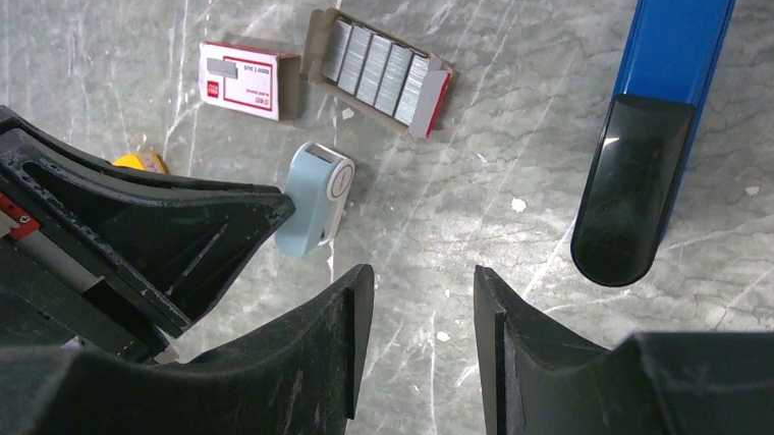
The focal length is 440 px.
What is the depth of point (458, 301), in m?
0.254
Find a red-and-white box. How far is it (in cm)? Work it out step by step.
Pixel: (250, 76)
Edges: (244, 111), (253, 48)
Apparent size = sqrt((253 - 244)^2 + (111 - 48)^2) = 64 px
Real size: about 3.8 cm
Depth = focal length * real size / apparent size = 440 * 3.8 / 64 = 26.1 cm
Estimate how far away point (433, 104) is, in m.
0.218
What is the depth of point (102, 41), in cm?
34.6
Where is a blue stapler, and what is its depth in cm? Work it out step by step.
Pixel: (684, 7)
Edges: (607, 113), (693, 138)
Apparent size = sqrt((693 - 607)^2 + (138 - 113)^2) = 90 px
Real size: about 2.7 cm
Depth = focal length * real size / apparent size = 440 * 2.7 / 90 = 13.2 cm
